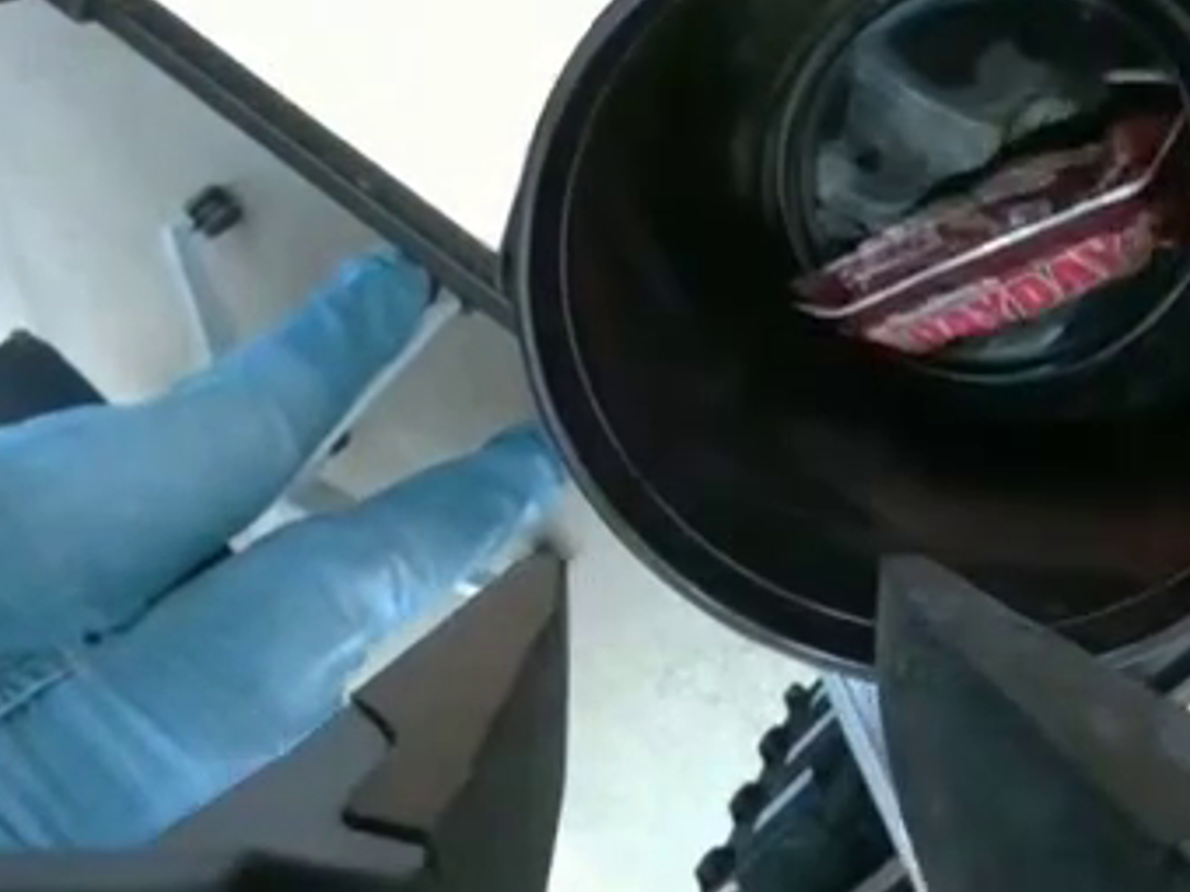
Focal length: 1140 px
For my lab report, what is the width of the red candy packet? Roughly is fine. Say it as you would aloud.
four centimetres
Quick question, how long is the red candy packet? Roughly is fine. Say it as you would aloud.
nine centimetres
